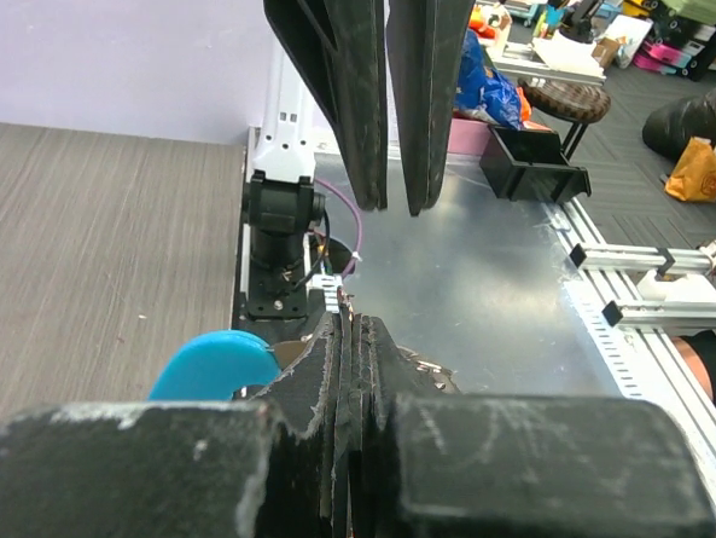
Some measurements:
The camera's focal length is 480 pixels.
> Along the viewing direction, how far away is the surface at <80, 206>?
62.3 centimeters from the camera.
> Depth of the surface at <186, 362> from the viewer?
17.3 centimeters, roughly.
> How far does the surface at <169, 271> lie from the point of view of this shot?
Its depth is about 57.7 centimeters.
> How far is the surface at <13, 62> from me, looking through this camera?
I'd estimate 67.3 centimeters.
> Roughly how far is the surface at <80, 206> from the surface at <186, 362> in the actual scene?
Estimated: 55.6 centimeters.
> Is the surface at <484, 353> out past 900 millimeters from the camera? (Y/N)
N
